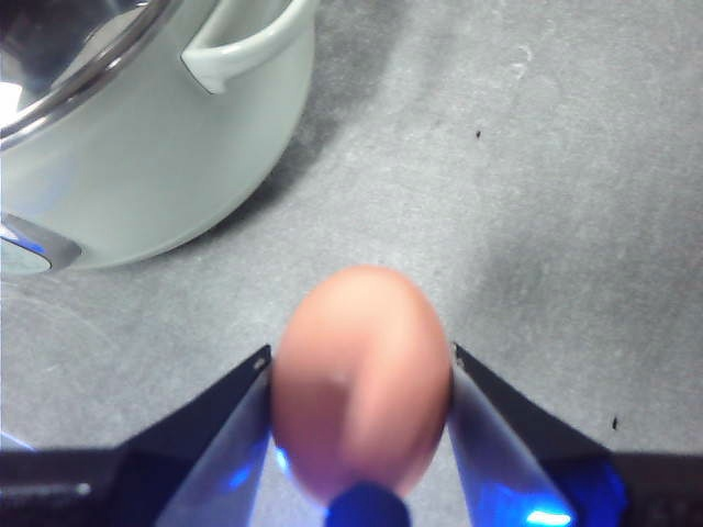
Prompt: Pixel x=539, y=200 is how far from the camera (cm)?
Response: 27.0 cm

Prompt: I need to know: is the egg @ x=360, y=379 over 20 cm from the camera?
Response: no

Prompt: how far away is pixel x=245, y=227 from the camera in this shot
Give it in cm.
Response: 29.4 cm

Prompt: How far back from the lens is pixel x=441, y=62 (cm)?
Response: 30.0 cm

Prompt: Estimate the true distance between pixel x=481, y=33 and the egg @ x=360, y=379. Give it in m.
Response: 0.269 m

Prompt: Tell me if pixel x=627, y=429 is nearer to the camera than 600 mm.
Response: yes

